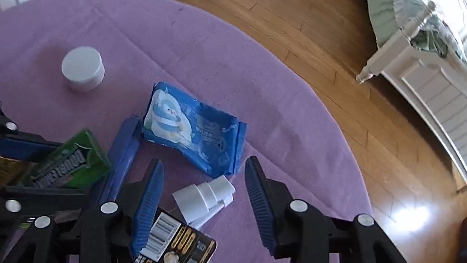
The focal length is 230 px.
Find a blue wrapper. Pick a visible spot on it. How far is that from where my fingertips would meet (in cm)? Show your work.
Where the fingertips would meet: at (205, 170), depth ~ 12.9 cm
Blue wrapper: at (210, 136), depth ~ 15.6 cm
Forward = object depth - fingertip depth = 15.6 - 12.9 = 2.7 cm
Right of the fingertips ~ 0.4 cm
Down from the fingertips ~ -1.6 cm
Straight-line distance = sqrt(forward**2 + right**2 + down**2) = sqrt(2.7**2 + 0.4**2 + (-1.6)**2) = 3.2 cm
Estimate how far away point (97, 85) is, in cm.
16.9
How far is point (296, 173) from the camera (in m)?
0.172
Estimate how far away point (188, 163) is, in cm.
15.9
